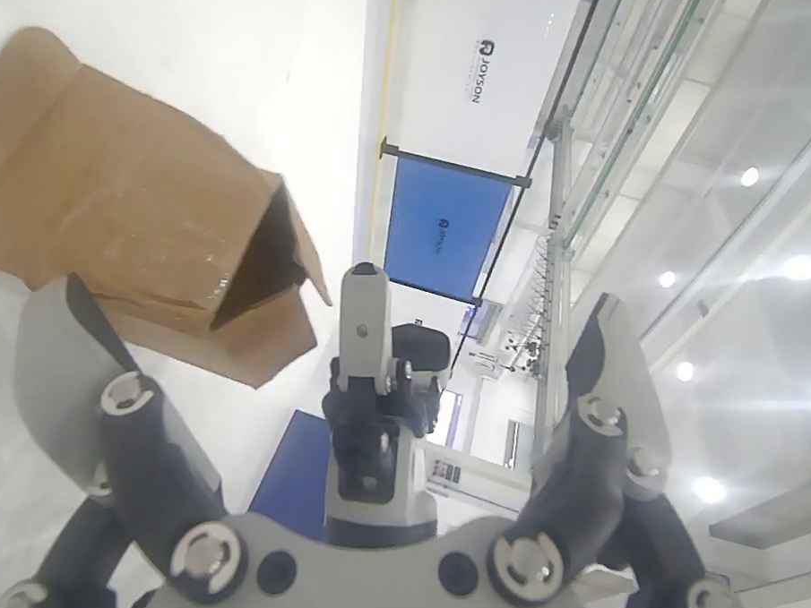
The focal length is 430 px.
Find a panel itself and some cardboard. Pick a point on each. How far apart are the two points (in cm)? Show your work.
Panel itself: pixel (444, 213), depth ≈ 378.3 cm
Cardboard: pixel (49, 170), depth ≈ 13.7 cm
Difference in the image plane ≈ 90.0 cm
Depth difference = 378.3 − 13.7 = 364.6 cm
Distance = √(difference in the image plane² + depth difference²) = √(90.0² + 364.6²) = 375.5 cm
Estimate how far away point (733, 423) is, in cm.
472.3
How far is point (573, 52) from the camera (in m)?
2.68
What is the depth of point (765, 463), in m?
4.40
